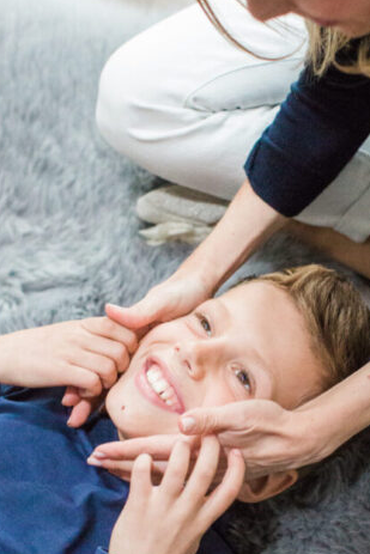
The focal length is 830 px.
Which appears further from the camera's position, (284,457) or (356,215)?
(356,215)

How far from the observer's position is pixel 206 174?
121 cm

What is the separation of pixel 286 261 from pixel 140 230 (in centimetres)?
23

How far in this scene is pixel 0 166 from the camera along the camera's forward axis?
4.31 ft

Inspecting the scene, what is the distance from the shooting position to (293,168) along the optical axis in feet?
3.33

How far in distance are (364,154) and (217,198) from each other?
0.80 feet

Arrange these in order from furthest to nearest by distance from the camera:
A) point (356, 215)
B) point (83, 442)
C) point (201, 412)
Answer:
point (356, 215) > point (83, 442) > point (201, 412)

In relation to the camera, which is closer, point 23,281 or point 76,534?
point 76,534

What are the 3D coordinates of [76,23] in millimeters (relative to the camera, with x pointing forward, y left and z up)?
(1418, 173, 408)

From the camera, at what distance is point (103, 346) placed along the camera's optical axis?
95cm

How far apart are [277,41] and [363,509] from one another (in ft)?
2.10

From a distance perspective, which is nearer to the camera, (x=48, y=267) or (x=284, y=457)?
(x=284, y=457)

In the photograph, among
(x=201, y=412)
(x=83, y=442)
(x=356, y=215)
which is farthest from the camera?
(x=356, y=215)

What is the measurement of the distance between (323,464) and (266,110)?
1.62 ft

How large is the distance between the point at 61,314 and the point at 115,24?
519 mm

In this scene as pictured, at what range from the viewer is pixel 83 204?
4.28 feet

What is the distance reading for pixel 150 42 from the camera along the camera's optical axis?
122 cm

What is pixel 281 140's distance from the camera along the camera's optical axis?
101 centimetres

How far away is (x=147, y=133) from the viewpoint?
1205 mm

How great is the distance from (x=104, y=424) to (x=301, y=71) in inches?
18.9

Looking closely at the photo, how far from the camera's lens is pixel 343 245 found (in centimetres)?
123

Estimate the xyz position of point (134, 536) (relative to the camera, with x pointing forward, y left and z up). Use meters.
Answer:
(0.85, 0.05, -0.27)

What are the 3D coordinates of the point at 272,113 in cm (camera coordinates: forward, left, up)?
(117, -12, 23)
